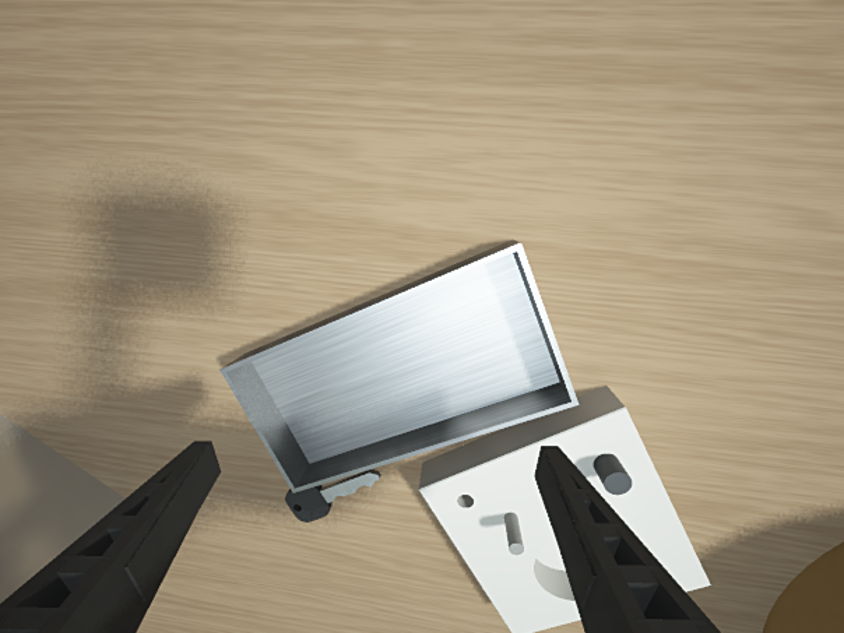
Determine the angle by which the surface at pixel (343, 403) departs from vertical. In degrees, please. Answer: 90°
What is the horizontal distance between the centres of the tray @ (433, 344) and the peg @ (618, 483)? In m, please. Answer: 0.08 m
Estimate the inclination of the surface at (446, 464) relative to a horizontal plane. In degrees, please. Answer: 90°
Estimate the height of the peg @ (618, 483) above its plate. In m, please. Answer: 0.01 m
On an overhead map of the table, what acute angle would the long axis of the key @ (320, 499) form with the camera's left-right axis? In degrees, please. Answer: 27°
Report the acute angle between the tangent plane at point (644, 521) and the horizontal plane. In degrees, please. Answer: 0°
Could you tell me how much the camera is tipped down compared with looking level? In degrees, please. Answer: 75°
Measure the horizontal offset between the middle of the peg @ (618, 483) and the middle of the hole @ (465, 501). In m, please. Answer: 0.05 m
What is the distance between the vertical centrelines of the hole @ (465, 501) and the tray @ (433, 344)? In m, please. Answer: 0.06 m
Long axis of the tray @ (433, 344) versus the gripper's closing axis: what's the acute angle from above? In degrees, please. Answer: 24°
